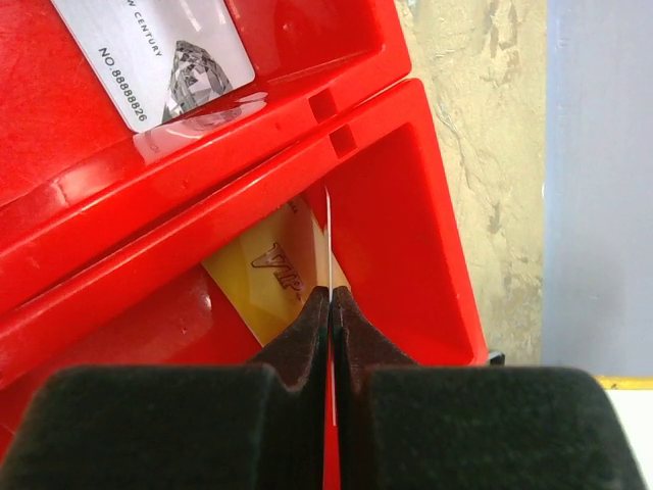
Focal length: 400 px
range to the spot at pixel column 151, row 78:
0.140 metres
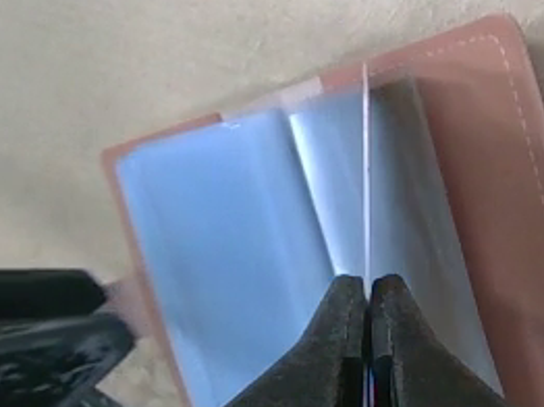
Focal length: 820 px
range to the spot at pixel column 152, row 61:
0.245 metres
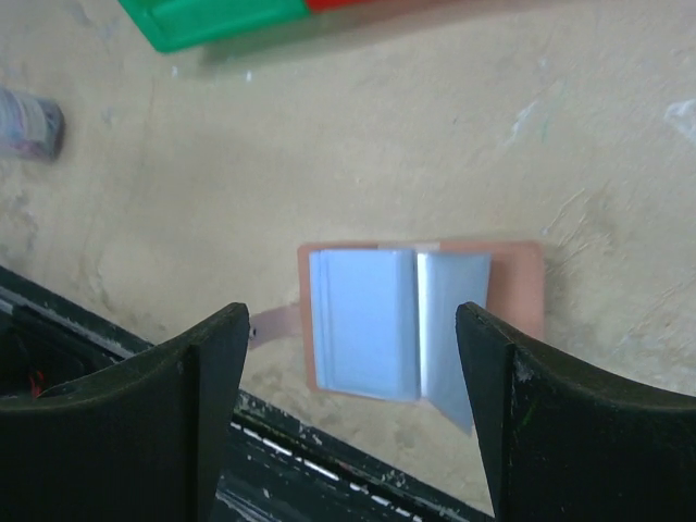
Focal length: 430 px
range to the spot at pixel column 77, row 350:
0.406 metres
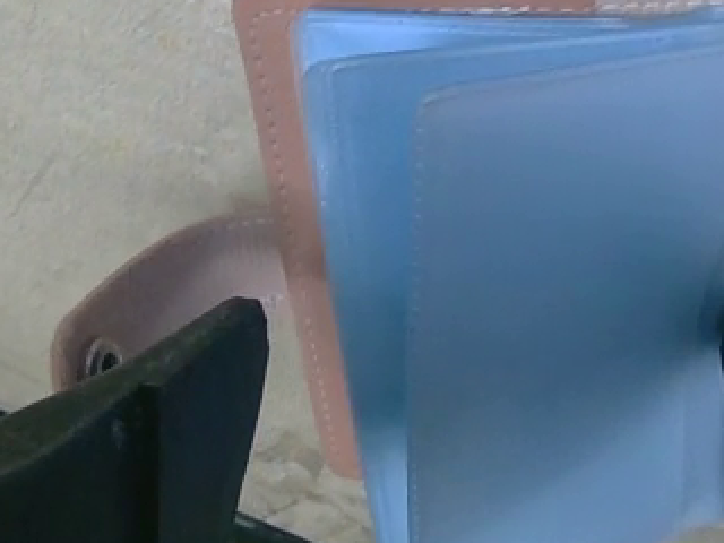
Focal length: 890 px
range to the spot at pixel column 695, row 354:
0.142 metres
